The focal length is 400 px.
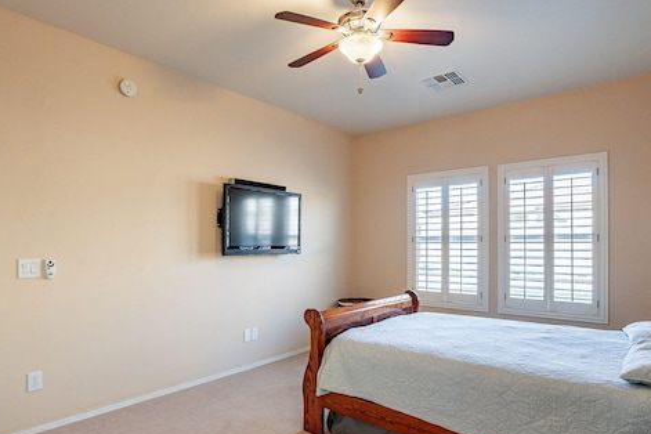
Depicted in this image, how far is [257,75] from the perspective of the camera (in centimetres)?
371

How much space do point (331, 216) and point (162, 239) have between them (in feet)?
7.65

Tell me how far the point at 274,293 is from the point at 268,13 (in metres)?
2.78

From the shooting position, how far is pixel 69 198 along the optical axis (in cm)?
292

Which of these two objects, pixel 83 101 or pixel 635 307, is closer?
pixel 83 101

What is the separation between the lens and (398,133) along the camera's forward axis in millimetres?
5239

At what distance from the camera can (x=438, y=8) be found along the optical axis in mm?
2697

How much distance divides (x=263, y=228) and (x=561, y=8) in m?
3.01

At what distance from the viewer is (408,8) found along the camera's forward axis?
8.90 ft

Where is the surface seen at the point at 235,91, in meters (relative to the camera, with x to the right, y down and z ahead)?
(-0.91, -1.25, 4.12)

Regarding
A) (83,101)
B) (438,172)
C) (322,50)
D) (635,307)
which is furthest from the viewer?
(438,172)

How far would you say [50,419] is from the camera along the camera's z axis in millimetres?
2725

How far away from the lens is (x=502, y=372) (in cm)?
204

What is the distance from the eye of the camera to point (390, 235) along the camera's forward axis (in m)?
5.22

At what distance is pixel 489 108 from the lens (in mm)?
4501

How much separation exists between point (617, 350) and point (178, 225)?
335 cm

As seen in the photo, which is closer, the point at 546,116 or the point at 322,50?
the point at 322,50

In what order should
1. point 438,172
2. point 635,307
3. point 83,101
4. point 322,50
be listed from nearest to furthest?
point 322,50
point 83,101
point 635,307
point 438,172

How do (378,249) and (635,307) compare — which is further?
(378,249)

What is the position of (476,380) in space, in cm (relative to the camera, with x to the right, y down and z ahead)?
(79, 86, 207)

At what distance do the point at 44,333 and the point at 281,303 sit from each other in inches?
90.1

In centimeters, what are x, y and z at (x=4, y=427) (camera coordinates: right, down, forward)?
(-211, 139, 253)

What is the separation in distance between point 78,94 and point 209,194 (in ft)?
4.29
